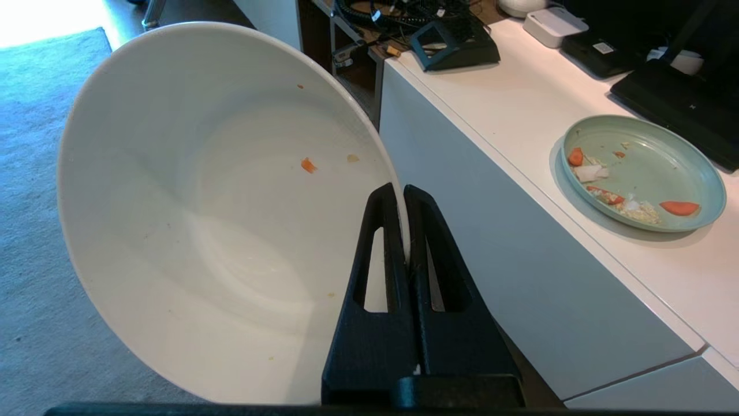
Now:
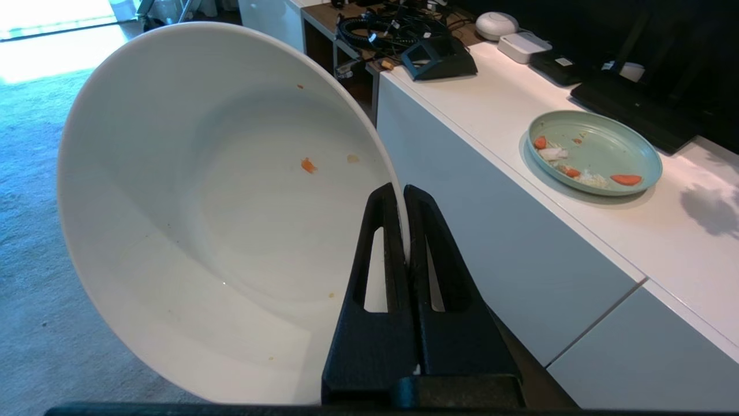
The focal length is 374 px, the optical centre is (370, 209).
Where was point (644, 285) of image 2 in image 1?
[703, 355]
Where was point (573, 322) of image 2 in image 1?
[603, 369]
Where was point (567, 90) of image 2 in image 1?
[606, 84]
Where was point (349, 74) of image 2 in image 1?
[348, 62]
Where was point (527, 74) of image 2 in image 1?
[558, 62]
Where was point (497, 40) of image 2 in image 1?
[524, 18]
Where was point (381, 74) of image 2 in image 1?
[386, 62]
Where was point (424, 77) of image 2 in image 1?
[437, 68]
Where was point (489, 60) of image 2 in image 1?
[512, 42]
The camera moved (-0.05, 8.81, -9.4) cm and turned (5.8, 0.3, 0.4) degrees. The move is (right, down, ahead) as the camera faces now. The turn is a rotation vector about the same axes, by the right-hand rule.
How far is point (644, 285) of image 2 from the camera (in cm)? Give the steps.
In image 1: (703, 355)
Lens distortion: small
Corrected for the turn = (703, 355) rotated by (-5.8, -0.3, -0.4) degrees = (716, 397)
Disparity in y = 397 - 285 = 112 px
Pixels from centre = 397 - 209 = 188 px
Depth = (focal length × move down - pixels from centre × move ahead) / disparity = (374 × 8.81 - 188 × (-9.4)) / 112 = (3294.94 - (-1767.2)) / 112 = 5062.14 / 112 = 45.2 cm
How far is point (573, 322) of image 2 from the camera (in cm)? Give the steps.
In image 1: (603, 369)
Lens distortion: small
Corrected for the turn = (603, 369) rotated by (-5.8, -0.3, -0.4) degrees = (613, 414)
Disparity in y = 414 - 322 = 92 px
Pixels from centre = 414 - 209 = 205 px
Depth = (focal length × move down - pixels from centre × move ahead) / disparity = (374 × 8.81 - 205 × (-9.4)) / 92 = (3294.94 - (-1927)) / 92 = 5221.94 / 92 = 56.8 cm
